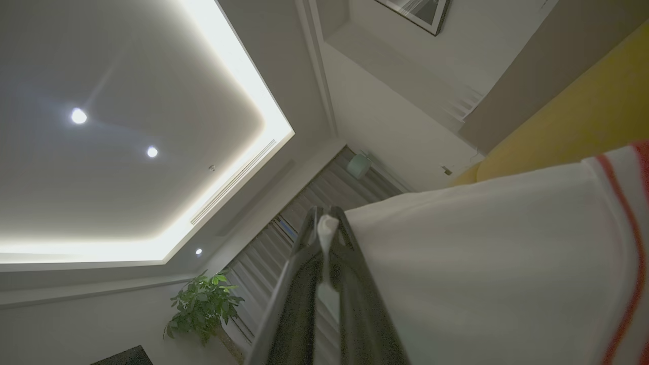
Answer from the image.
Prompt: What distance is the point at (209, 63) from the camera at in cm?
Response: 185 centimeters

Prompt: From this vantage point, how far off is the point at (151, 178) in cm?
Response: 220 centimeters

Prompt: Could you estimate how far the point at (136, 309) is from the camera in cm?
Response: 240 centimeters

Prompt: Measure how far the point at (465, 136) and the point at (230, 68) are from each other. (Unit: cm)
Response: 185 centimeters

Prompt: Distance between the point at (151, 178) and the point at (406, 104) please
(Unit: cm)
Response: 226 centimeters

